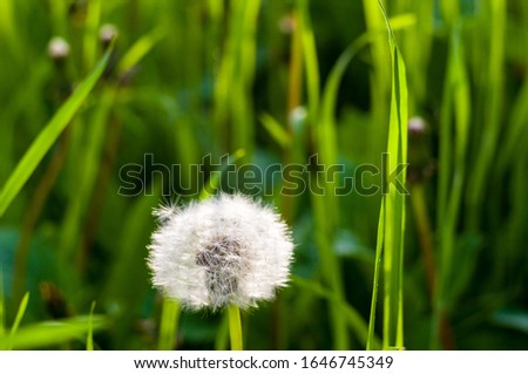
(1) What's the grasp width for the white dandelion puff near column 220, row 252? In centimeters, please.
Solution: It measures about 4.5 centimeters.
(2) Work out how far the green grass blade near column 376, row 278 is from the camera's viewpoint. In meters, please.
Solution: It's roughly 0.420 meters from the lens.
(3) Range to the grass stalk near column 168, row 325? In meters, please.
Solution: About 0.515 meters.
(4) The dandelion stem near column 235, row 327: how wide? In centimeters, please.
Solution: 0.4 centimeters wide.
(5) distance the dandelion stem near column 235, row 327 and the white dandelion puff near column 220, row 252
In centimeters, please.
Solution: Looks like 2.4 centimeters.
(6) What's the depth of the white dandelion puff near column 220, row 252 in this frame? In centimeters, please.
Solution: Estimated at 40.9 centimeters.
